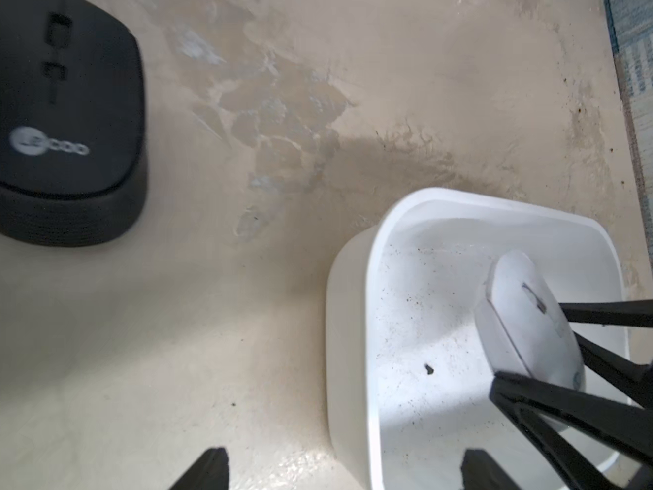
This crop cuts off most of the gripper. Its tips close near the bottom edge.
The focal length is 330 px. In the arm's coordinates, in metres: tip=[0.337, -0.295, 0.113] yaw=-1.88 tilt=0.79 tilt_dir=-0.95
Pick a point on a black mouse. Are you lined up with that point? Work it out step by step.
Black mouse: pixel (47, 82)
Spot straight below the gripper: (260, 403)
Offset right in the picture ~ -0.091 m
Offset up in the picture ~ 0.121 m
Picture right, in the arm's axes = (cos(yaw), sin(yaw)) = (cos(-1.88), sin(-1.88)) = (-0.304, -0.953)
Picture up, in the arm's axes = (-sin(yaw), cos(yaw)) = (0.953, -0.304)
Move = offset right * picture right + offset up * picture up = -0.091 * (-0.304, -0.953) + 0.121 * (0.953, -0.304) = (0.143, 0.050) m
New position = tip + move = (0.337, -0.295) + (0.143, 0.050) = (0.480, -0.245) m
Distance to move = sqrt(0.143**2 + 0.050**2) = 0.151 m
Lined up (within 0.02 m)? 0.151 >= 0.02, so no
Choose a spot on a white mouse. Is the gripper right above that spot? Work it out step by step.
White mouse: pixel (523, 326)
Spot straight below the gripper: (260, 403)
Offset right in the picture ~ 0.099 m
Offset up in the picture ~ 0.037 m
Picture right, in the arm's axes = (cos(yaw), sin(yaw)) = (cos(-1.88), sin(-1.88)) = (-0.304, -0.953)
Picture up, in the arm's axes = (-sin(yaw), cos(yaw)) = (0.953, -0.304)
Move = offset right * picture right + offset up * picture up = 0.099 * (-0.304, -0.953) + 0.037 * (0.953, -0.304) = (0.005, -0.106) m
New position = tip + move = (0.337, -0.295) + (0.005, -0.106) = (0.342, -0.401) m
Distance to move = sqrt(0.005**2 + (-0.106)**2) = 0.106 m
Lined up (within 0.02 m)? 0.106 >= 0.02, so no
